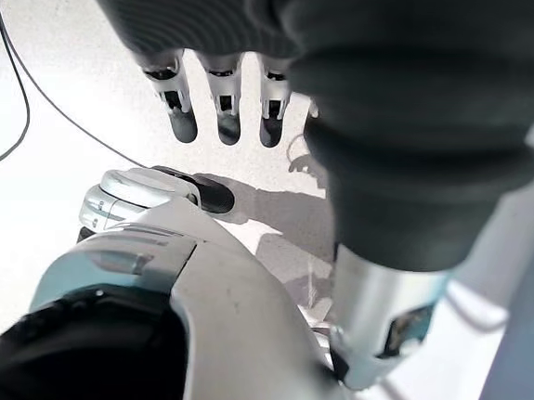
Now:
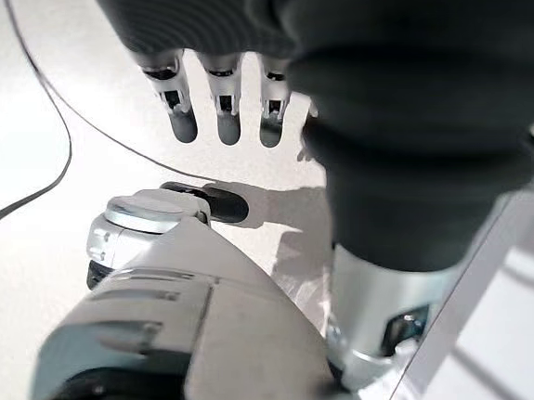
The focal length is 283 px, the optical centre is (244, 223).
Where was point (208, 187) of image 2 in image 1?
[199, 176]
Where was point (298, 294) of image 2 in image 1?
hidden
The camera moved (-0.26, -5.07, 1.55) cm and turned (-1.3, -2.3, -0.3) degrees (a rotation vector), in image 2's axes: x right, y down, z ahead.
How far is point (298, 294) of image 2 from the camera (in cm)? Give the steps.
Same point in image 1: hidden, so can't triangulate
Depth by eye ~ 74.6 cm
